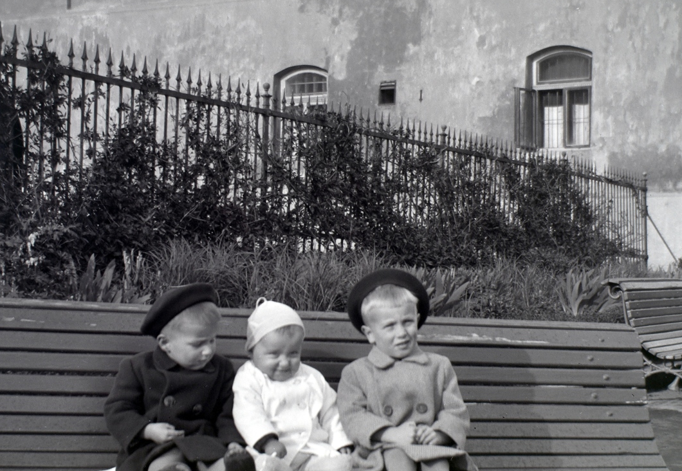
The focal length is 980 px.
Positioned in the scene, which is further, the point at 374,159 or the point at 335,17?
the point at 335,17

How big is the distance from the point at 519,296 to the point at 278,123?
2921mm

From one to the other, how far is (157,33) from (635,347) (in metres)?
17.9

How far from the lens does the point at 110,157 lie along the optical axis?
25.4 feet

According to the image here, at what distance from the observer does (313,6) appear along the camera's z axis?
19.4 meters

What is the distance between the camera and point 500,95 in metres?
18.3

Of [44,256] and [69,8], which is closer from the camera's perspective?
[44,256]

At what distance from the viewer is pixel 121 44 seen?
2075cm

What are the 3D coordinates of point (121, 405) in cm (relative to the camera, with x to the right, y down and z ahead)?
(-75, 58, 334)

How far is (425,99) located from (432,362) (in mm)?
15536

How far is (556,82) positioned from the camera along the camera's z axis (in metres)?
18.2

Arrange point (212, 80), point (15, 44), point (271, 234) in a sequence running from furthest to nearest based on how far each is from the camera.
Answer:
point (212, 80), point (271, 234), point (15, 44)

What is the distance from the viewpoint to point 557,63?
18315 mm

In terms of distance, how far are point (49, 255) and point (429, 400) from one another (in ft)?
14.3

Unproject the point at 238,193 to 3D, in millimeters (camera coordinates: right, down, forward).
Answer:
(-947, -389, 9066)

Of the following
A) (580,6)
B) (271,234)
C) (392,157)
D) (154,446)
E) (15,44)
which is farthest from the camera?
(580,6)

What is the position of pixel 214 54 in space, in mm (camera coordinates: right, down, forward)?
(-2605, -3733, 20243)

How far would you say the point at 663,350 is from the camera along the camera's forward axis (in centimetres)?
775

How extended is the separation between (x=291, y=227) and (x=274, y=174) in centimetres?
53

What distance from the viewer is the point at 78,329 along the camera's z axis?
358 cm

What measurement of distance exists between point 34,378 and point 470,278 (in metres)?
6.52

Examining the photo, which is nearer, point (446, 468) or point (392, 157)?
point (446, 468)

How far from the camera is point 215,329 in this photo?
3451 mm
